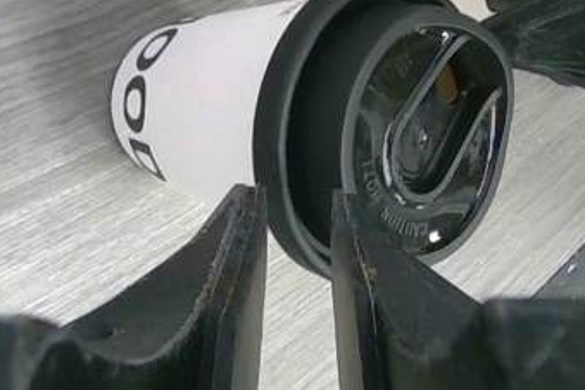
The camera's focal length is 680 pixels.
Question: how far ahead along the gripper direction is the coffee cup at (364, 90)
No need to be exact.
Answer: Approx. 0.03 m.

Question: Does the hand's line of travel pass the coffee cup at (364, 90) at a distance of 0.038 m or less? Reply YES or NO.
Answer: YES.

